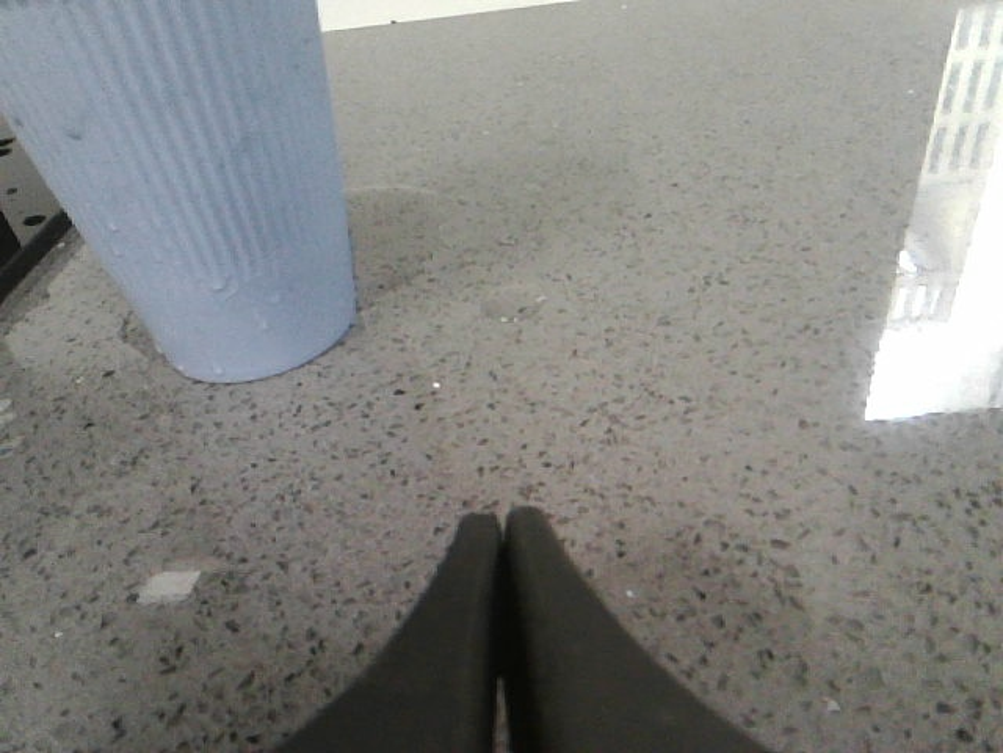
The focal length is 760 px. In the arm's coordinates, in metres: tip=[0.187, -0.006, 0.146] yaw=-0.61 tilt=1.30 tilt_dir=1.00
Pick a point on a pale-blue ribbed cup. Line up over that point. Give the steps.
Pale-blue ribbed cup: at (188, 173)
Where the gripper would land: (537, 680)
Error right in the image ≈ -0.063 m
Error up in the image ≈ 0.083 m
Image right, in the arm's axes = (cos(yaw), sin(yaw)) = (cos(-0.61), sin(-0.61)) = (0.820, -0.573)
Image up, in the arm's axes = (-sin(yaw), cos(yaw)) = (0.573, 0.820)
Move = error right * image right + error up * image up = -0.063 * (0.820, -0.573) + 0.083 * (0.573, 0.820) = (-0.004, 0.104) m
Target = tip + move = (0.187, -0.006) + (-0.004, 0.104) = (0.183, 0.098) m
Length of the move = sqrt((-0.004)^2 + 0.104^2) = 0.104 m
Lined up before moving (within 0.02 m)? 0.104 >= 0.02, so no
